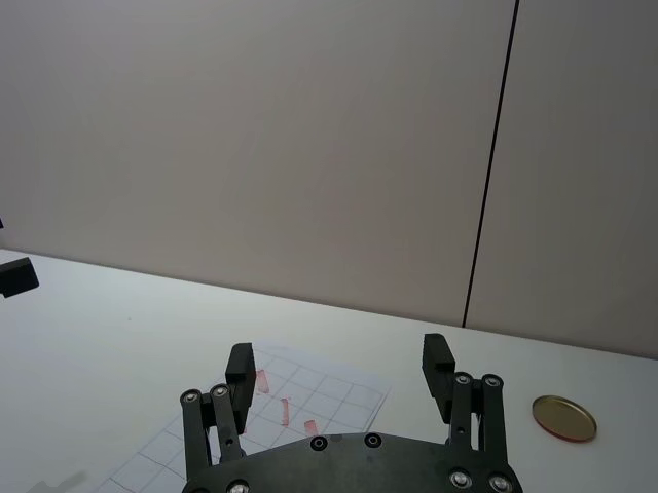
Prompt: Looking at this photo, what's the depth of the wall seen at (x=564, y=205)?
Options: 27.6 centimeters | 57.3 centimeters
Response: 57.3 centimeters

Prompt: does the spot at pixel (x=548, y=396) exceed 70 centimeters in distance from the camera
Options: No | Yes
Response: No

Prompt: What's the length of the vector from the wall seen at (x=564, y=205) to the spot at pixel (x=487, y=147)?
Options: 13.8 centimeters | 8.1 centimeters
Response: 13.8 centimeters

Prompt: At what distance from the camera does the spot at pixel (x=487, y=147) appear?
Options: 57.7 centimeters | 16.8 centimeters | 9.0 centimeters | 31.1 centimeters
Response: 57.7 centimeters

Prompt: Depth to the spot at pixel (x=384, y=338), please.
Options: 61.4 centimeters | 101.1 centimeters
Response: 61.4 centimeters

Prompt: Could you check which is nearer to the camera, the spot at pixel (x=541, y=261) or the spot at pixel (x=14, y=386)?
Options: the spot at pixel (x=14, y=386) | the spot at pixel (x=541, y=261)
Response: the spot at pixel (x=14, y=386)

